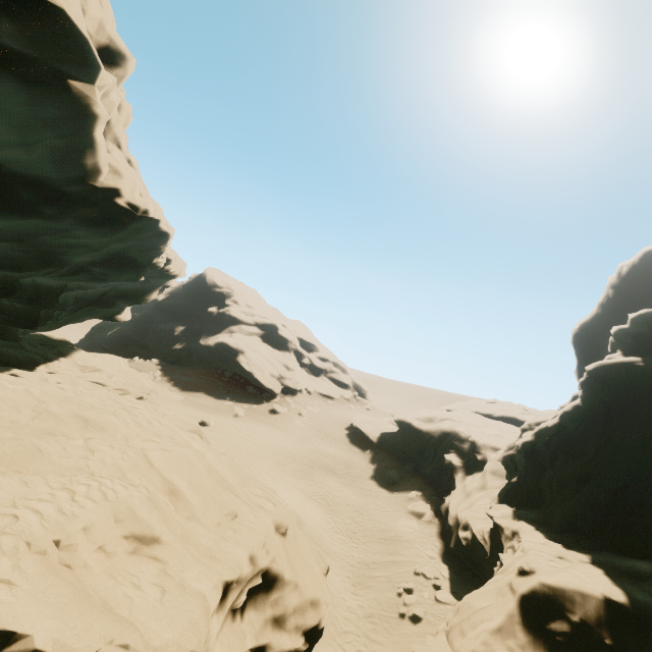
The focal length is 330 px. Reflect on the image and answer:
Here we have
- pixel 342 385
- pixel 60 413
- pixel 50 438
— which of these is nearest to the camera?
pixel 50 438

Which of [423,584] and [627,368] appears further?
[423,584]

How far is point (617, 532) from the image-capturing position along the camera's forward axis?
11555mm

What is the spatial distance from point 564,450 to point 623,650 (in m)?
7.83

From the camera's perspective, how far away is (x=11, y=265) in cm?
1105

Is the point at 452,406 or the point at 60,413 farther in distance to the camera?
the point at 452,406

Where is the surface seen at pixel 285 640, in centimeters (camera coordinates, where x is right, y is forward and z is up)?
(-94, 760, -732)

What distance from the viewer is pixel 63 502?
5828mm

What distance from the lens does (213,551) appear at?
264 inches

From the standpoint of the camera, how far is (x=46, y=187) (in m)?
7.66

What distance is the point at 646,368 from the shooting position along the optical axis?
13.3m

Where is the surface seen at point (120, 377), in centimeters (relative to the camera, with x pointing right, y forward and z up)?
(-1314, 2088, -329)

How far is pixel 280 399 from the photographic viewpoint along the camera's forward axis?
47531 millimetres

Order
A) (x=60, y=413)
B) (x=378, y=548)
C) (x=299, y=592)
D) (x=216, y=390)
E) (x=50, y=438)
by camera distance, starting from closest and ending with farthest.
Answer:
(x=50, y=438)
(x=299, y=592)
(x=60, y=413)
(x=378, y=548)
(x=216, y=390)

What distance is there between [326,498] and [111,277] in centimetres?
2239

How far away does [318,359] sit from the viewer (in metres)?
64.8

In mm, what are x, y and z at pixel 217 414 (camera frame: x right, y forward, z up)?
(-13011, 39094, -10568)

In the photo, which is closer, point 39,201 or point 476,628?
point 39,201

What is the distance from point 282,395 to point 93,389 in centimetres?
3825

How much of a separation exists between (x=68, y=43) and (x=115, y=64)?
18.3 feet

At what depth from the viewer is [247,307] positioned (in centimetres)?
6397

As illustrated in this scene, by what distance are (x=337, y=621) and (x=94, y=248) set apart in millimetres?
19277

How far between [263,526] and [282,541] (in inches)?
35.5
